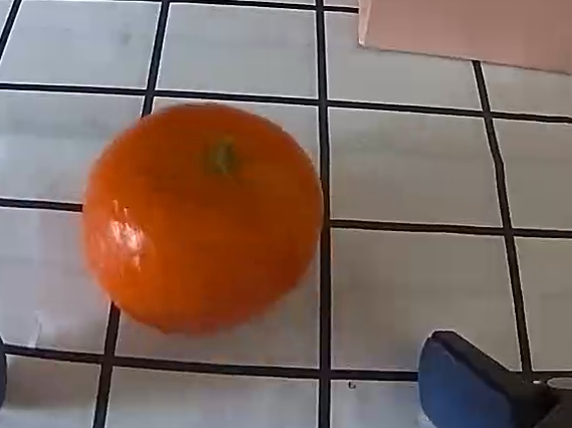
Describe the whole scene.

A shiny orange citrus fruit with a green stem spot sits on a white surface marked with a grid of black lines. Part of a pale pink object shows at the top right. Dark gripper tips poke in at the lower edges of the view.

Hey, how wide's the larger tangerine seen at (202, 215) in mm? Number only.

48

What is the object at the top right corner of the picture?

It is a flat-sided pale pink object, only partly in view.

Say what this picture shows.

The picture shows an orange citrus fruit on a white surface with black grid lines, with a pink object and parts of a gripper at the edges.

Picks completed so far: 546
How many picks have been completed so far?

546 picks

